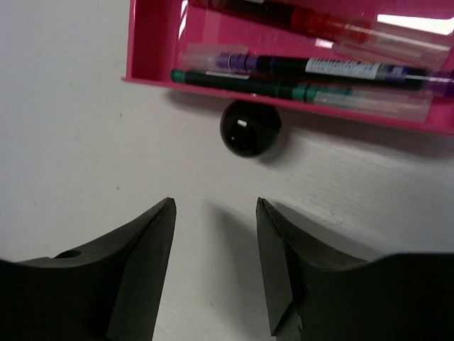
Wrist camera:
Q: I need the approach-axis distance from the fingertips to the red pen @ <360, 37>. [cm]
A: Roughly 4.3 centimeters ahead of the tips.
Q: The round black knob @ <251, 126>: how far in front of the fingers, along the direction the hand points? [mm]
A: 19 millimeters or so.
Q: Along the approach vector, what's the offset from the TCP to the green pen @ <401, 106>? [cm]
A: About 1.8 centimeters.
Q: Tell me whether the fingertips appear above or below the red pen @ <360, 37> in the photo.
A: In the photo, the fingertips are below the red pen @ <360, 37>.
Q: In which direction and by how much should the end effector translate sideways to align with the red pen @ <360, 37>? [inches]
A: Something like 2.6 inches right.
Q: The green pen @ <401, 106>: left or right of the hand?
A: Pretty sure it's right.
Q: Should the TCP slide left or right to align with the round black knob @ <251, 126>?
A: Right.
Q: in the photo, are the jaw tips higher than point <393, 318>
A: Yes.
